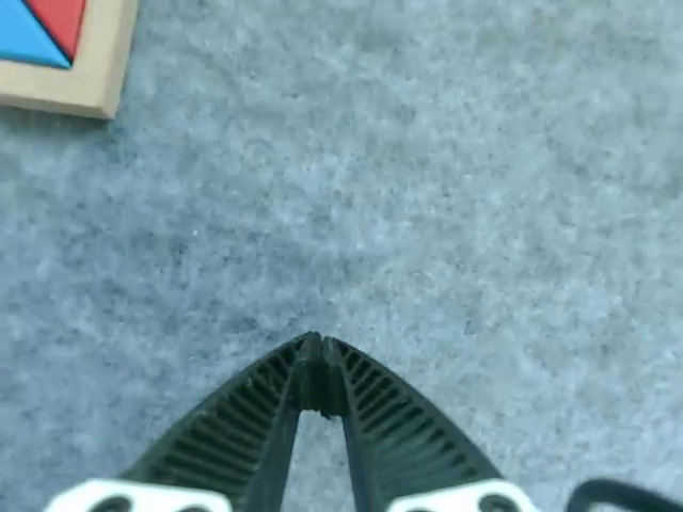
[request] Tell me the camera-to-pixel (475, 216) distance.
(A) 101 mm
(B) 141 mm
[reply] (B) 141 mm
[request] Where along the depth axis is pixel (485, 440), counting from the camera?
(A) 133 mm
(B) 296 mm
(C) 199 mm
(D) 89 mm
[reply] (A) 133 mm
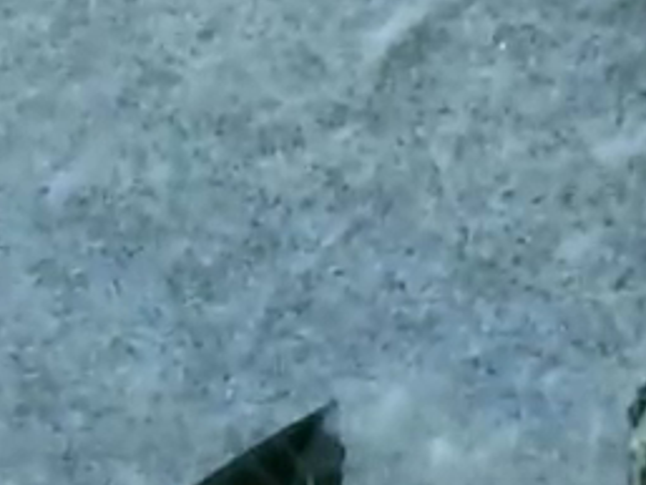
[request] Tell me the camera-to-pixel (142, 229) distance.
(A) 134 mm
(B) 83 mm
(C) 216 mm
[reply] (A) 134 mm
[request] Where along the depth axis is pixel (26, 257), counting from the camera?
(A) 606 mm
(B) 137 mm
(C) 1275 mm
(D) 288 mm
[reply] (B) 137 mm
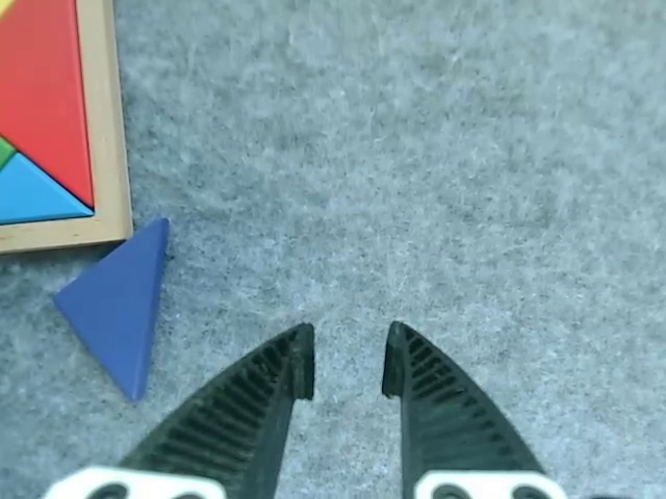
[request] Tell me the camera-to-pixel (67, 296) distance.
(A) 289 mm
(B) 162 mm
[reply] (B) 162 mm
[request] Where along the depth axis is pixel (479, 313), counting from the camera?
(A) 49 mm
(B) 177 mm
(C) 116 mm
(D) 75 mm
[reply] (B) 177 mm
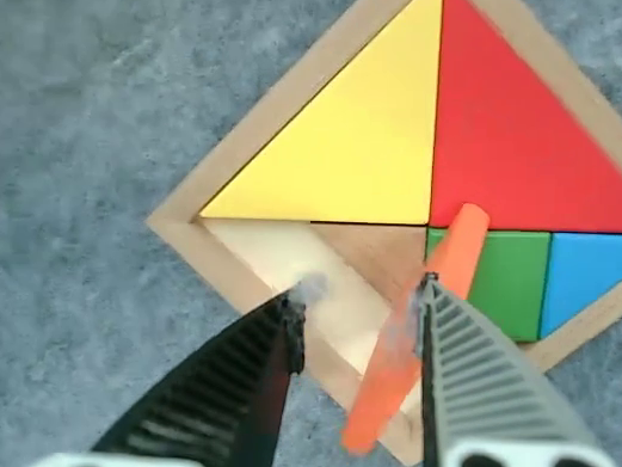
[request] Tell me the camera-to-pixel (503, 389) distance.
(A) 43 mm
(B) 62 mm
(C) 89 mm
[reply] (C) 89 mm
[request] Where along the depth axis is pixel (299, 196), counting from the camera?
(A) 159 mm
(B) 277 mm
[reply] (A) 159 mm
